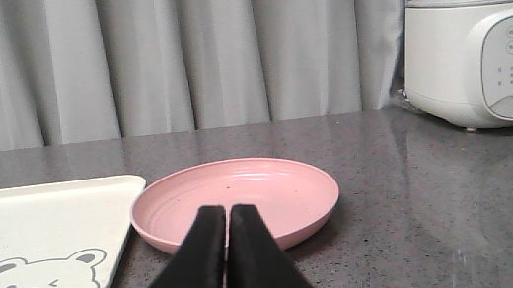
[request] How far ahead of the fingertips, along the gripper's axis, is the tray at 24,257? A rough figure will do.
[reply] 271 millimeters
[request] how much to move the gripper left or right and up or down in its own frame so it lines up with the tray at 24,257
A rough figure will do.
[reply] left: 182 millimeters and down: 206 millimeters
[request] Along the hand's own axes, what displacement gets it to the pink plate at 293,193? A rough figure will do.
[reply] right: 70 millimeters, down: 184 millimeters and forward: 343 millimeters
